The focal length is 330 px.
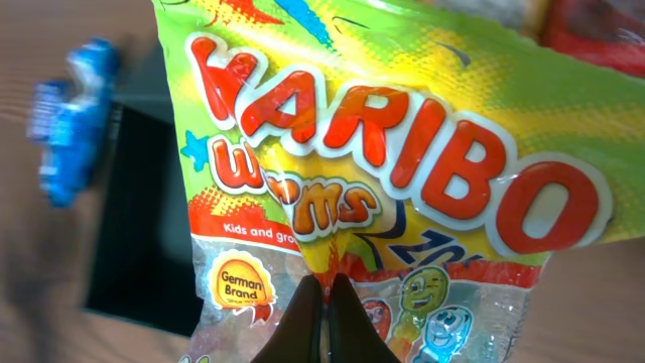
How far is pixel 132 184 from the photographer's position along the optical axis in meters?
0.307

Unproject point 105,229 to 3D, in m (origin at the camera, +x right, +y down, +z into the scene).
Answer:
(-0.186, 0.043, 0.282)

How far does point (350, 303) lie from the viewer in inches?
2.93

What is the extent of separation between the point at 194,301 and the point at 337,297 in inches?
10.87

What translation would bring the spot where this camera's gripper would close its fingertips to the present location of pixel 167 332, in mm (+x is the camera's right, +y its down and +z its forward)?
(-114, 80, 151)

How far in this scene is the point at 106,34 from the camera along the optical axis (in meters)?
0.404

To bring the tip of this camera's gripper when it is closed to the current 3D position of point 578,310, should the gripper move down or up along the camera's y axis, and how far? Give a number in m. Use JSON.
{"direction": "down", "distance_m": 0.062}

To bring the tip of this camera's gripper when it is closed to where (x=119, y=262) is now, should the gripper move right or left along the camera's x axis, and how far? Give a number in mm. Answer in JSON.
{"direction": "left", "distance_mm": 184}

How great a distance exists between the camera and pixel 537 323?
0.811 feet

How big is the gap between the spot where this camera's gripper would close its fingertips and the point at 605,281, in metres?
0.259

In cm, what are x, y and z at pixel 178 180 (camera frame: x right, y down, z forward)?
(-15.1, 0.1, 35.1)

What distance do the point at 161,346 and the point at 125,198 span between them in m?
0.159

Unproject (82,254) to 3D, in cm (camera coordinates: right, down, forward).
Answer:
(-27.5, 8.7, 37.5)

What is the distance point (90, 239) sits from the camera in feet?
1.227

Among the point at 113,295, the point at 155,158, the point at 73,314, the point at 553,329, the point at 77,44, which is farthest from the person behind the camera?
the point at 77,44

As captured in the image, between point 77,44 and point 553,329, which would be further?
point 77,44

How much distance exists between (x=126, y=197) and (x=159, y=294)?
100mm

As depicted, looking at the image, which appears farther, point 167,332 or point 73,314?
point 73,314

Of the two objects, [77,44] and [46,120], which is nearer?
[46,120]

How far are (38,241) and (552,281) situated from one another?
1.777 feet

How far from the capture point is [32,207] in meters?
0.404

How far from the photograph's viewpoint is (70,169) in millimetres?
350

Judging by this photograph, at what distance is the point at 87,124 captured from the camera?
13.96 inches

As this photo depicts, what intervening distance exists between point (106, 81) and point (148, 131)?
0.341 ft

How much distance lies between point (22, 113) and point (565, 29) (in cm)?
60.6

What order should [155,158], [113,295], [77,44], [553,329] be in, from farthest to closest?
[77,44] > [155,158] > [113,295] > [553,329]

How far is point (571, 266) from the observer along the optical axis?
0.245 meters
